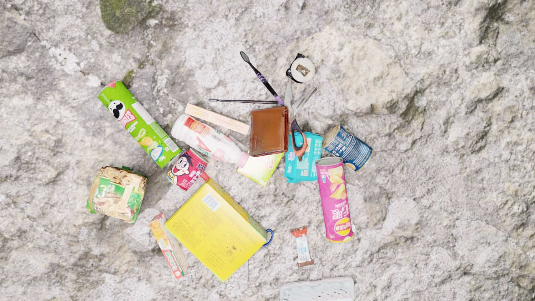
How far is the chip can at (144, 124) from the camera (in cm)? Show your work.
Edges: (105, 86), (170, 160)
Real span across the view ~ 24.2 cm
Span in pixels = sqrt((170 - 105)**2 + (160 - 86)**2) = 98 px
Focal length ~ 380 px
Distance from the camera = focal length * real span / span in pixels = 380 * 24.2 / 98 = 93.8 cm
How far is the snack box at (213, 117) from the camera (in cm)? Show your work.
Edges: (185, 107), (249, 130)
Real span across the view ~ 16.7 cm
Span in pixels = sqrt((249 - 185)**2 + (130 - 107)**2) = 68 px
Distance from the camera = focal length * real span / span in pixels = 380 * 16.7 / 68 = 93.3 cm
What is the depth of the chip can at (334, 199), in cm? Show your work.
Edges: (328, 157), (340, 242)
Real span across the view ~ 21.9 cm
Span in pixels = sqrt((340 - 328)**2 + (242 - 157)**2) = 86 px
Distance from the camera = focal length * real span / span in pixels = 380 * 21.9 / 86 = 96.8 cm
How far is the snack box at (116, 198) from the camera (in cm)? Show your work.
Edges: (124, 166), (110, 216)
Real span across the view ~ 12.6 cm
Span in pixels = sqrt((124 - 110)**2 + (216 - 166)**2) = 52 px
Distance from the camera = focal length * real span / span in pixels = 380 * 12.6 / 52 = 92.1 cm
